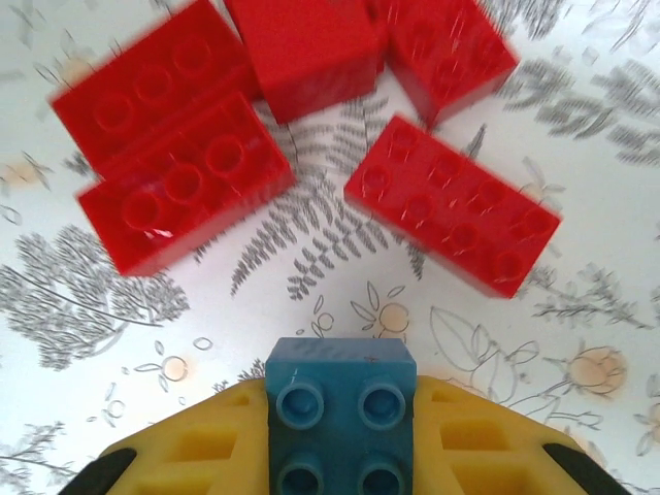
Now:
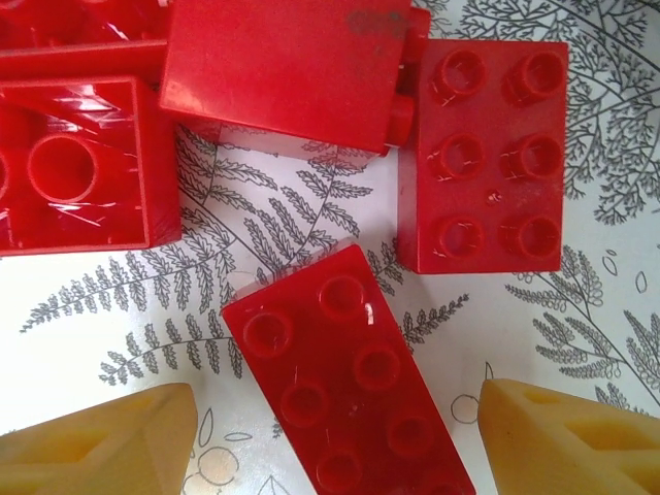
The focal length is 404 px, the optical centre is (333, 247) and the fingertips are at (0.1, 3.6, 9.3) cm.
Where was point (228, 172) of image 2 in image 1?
[301, 135]
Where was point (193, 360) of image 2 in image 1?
[341, 256]
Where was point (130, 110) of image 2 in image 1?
[245, 110]
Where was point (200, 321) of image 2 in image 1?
[332, 229]
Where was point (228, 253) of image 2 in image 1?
[327, 179]
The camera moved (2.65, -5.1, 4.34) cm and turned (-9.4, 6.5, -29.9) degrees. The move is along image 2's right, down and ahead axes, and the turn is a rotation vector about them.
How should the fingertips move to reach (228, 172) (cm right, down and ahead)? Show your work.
In image 1: (301, 135)
Lens distortion: small
Without the rotation = (301, 135) rotated by (9.4, -6.5, 29.9) degrees = (335, 48)
Disparity in y = 48 − 172 = -124 px
Pixels from centre = 48 − 247 = -199 px
Depth = (focal length × move down − pixels from centre × move ahead) / disparity = (404 × (-5.1) − (-199) × 4.34) / (-124) = (-2060.4 − (-863.66)) / (-124) = -1196.74 / (-124) = 9.7 cm
Right of the camera = (x − centre x) × depth / focal length = (228 − 333) × 9.7 / 404 = -2.5 cm
Down from the camera = (y − centre y) × depth / focal length = (172 − 247) × 9.7 / 404 = -1.8 cm
From the fingertips = (right, down, depth) − fingertips = (-2.5, -1.8, 9.7) − (0.1, 3.6, 9.3) = (-2.6, -5.4, 0.4) cm
Between the fingers? no
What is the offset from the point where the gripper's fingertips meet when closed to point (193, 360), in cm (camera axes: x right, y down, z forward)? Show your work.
In image 1: (341, 256)
Lens distortion: small
Without the rotation = (341, 256) rotated by (9.4, -6.5, 29.9) degrees = (308, 183)
Disparity in y = 183 − 360 = -177 px
Pixels from centre = 183 − 247 = -64 px
Depth = (focal length × move down − pixels from centre × move ahead) / disparity = (404 × (-5.1) − (-64) × 4.34) / (-177) = (-2060.4 − (-277.76)) / (-177) = -1782.64 / (-177) = 10.1 cm
Right of the camera = (x − centre x) × depth / focal length = (193 − 333) × 10.1 / 404 = -3.5 cm
Down from the camera = (y − centre y) × depth / focal length = (360 − 247) × 10.1 / 404 = 2.8 cm
From the fingertips = (right, down, depth) − fingertips = (-3.5, 2.8, 10.1) − (0.1, 3.6, 9.3) = (-3.6, -0.8, 0.8) cm
Between the fingers? maybe
